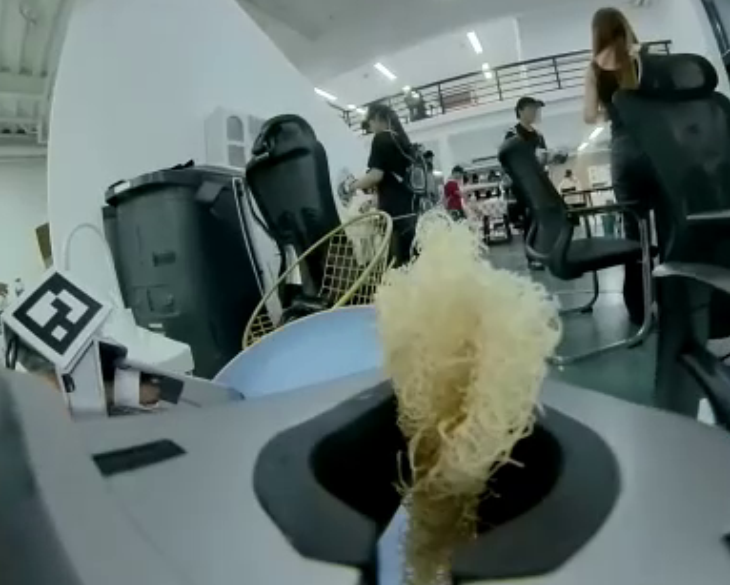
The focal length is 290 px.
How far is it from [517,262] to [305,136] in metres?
2.636

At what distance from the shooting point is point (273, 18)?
4.393 m

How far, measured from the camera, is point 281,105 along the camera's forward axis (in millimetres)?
2912

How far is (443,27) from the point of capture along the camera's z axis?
13.046 ft

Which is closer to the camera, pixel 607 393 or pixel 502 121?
pixel 607 393

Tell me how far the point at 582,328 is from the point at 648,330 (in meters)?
0.339

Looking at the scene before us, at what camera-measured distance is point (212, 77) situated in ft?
7.214

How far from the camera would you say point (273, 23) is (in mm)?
4434

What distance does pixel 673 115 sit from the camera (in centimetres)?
39.4

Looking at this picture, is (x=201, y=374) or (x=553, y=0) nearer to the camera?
(x=201, y=374)

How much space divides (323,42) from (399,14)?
71.65 inches

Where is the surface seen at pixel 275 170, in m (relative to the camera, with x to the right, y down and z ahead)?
(-0.365, -0.452, 1.071)

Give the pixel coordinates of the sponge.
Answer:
(462, 336)

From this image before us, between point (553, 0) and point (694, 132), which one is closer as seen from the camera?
point (694, 132)

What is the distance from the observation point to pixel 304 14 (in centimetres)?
436.1

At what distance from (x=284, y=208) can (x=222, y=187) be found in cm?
31.0

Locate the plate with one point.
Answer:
(300, 353)

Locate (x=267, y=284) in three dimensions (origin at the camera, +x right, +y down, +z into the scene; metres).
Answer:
(-0.471, -0.028, 1.445)

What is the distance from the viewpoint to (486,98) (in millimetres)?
4439
